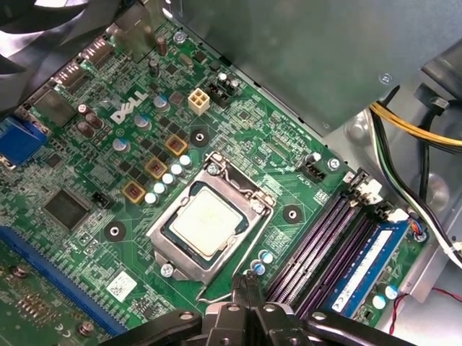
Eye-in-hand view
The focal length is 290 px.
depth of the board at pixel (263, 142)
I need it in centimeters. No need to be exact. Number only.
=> 19
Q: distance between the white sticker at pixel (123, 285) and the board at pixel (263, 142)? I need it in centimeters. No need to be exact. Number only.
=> 12
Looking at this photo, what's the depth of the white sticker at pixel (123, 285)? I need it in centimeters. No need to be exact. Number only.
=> 16
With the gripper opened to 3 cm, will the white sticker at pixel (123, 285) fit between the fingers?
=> Yes
